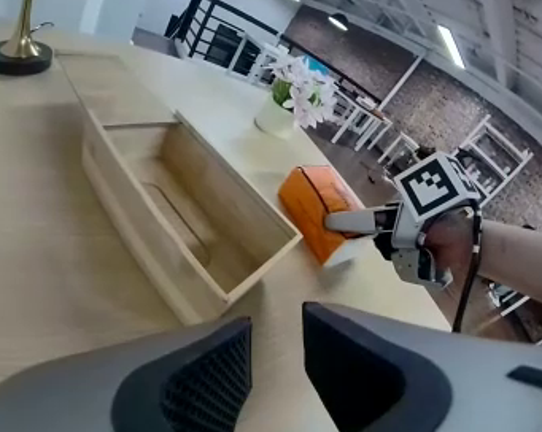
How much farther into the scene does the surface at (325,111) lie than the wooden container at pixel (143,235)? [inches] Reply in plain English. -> From the camera, the surface at (325,111) is more distant than the wooden container at pixel (143,235) by 14.4 inches.
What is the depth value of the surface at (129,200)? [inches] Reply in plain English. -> The surface at (129,200) is at a depth of 7.2 inches.
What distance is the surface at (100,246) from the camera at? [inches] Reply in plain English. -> The surface at (100,246) lies at roughly 8.1 inches from the camera.
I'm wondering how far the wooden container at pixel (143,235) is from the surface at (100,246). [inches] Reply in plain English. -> The direct distance between the surface at (100,246) and the wooden container at pixel (143,235) works out to 2.5 inches.
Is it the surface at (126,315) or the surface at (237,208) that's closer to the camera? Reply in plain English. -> In this photo, of the surface at (126,315) and the surface at (237,208), the one closer to the camera is the surface at (126,315).
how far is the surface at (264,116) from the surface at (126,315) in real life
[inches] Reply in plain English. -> The estimated distance from the surface at (264,116) to the surface at (126,315) is 20.4 inches.
